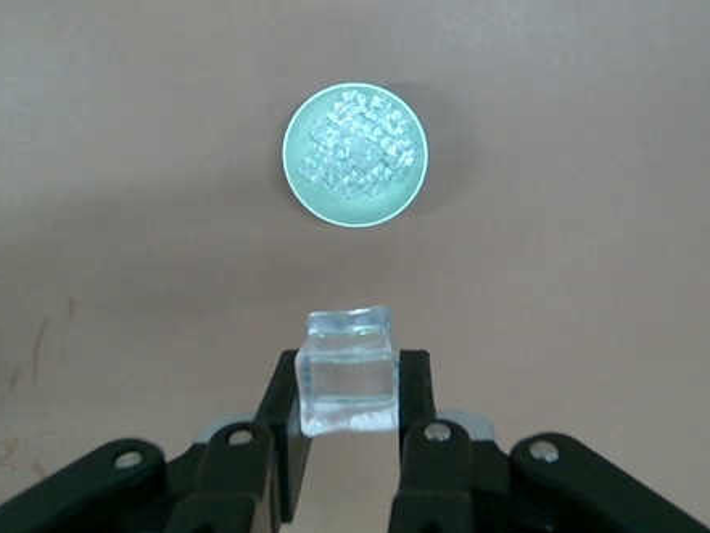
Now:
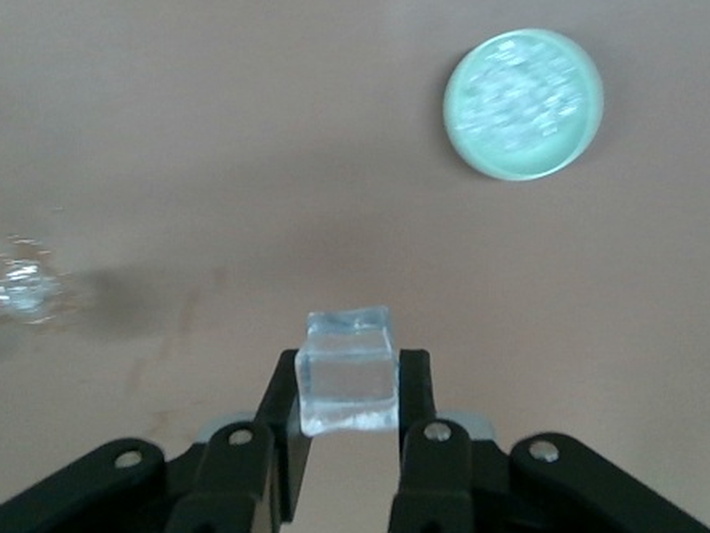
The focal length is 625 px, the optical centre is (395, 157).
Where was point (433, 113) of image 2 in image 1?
[276, 157]
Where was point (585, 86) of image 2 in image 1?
[420, 138]
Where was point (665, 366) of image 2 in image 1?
[506, 416]
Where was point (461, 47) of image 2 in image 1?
[307, 94]
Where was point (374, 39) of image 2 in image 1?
[224, 82]
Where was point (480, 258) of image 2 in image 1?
[324, 301]
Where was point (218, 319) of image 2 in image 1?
[67, 350]
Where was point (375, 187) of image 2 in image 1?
[223, 227]
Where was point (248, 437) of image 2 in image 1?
on the gripper
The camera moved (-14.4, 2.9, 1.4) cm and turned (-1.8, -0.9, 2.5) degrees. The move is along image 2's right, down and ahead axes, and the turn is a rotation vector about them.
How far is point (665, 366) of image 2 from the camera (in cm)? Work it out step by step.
Match in image 1: (506, 416)
Lens distortion: small
Corrected for the turn = (506, 416) rotated by (1.8, 0.9, -2.5) degrees = (525, 389)
Shift in x = 525 − 665 = -140 px
Pixels from centre = 525 − 395 = 130 px
Depth = (focal length × move right − pixels from centre × move ahead) ÷ shift = (625 × (-14.4) − 130 × 1.4) ÷ (-140) = (-9000 − 182) ÷ (-140) = -9182 ÷ (-140) = 65.6 cm
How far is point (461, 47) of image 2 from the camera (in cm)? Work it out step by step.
Match in image 1: (307, 94)
Lens distortion: small
Corrected for the turn = (307, 94) rotated by (1.8, 0.9, -2.5) degrees = (314, 78)
Shift in x = 314 − 461 = -147 px
Pixels from centre = 314 − 395 = -81 px
Depth = (focal length × move right − pixels from centre × move ahead) ÷ shift = (625 × (-14.4) − (-81) × 1.4) ÷ (-147) = (-9000 − (-113.4)) ÷ (-147) = -8886.6 ÷ (-147) = 60.5 cm
